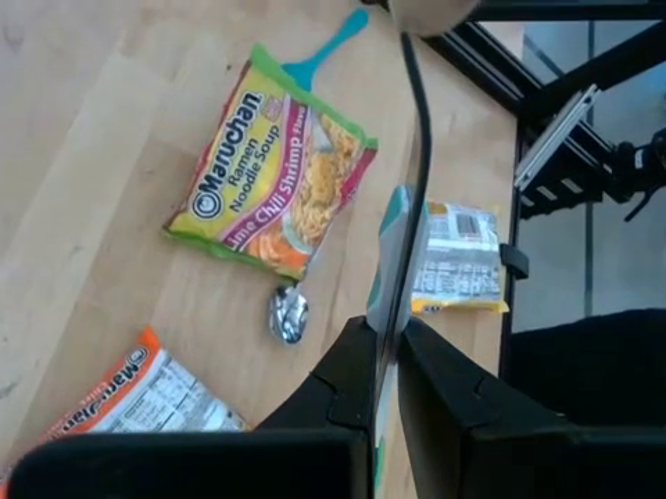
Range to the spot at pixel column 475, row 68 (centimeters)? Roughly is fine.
Roughly 58 centimeters.
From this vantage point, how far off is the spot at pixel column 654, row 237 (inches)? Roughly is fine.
About 114 inches from the camera.
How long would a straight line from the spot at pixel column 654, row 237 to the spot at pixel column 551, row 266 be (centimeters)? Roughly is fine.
Around 129 centimeters.
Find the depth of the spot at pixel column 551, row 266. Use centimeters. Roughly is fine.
215 centimeters.
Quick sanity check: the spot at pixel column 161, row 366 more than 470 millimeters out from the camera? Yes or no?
no
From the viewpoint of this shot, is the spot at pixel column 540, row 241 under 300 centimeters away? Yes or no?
yes
